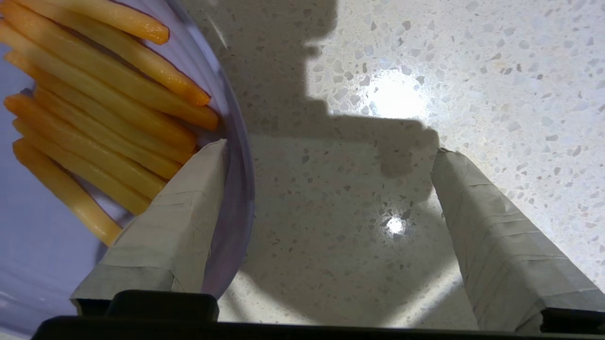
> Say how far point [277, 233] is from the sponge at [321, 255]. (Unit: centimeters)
Not in frame
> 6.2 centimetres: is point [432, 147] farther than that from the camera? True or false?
True
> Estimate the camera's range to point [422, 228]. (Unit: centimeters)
15.6 centimetres
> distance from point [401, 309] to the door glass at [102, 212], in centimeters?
Door glass not visible
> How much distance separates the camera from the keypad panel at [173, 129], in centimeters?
Not in this picture
